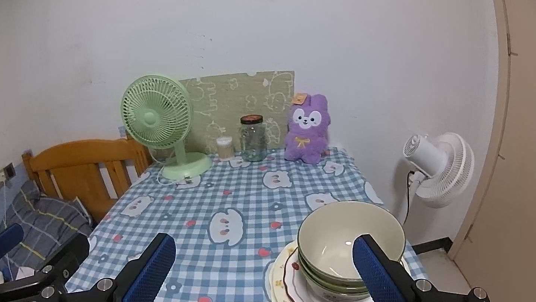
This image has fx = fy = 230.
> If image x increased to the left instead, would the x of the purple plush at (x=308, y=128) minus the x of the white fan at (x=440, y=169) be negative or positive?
positive
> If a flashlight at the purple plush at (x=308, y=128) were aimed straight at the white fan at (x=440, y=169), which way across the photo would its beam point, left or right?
right
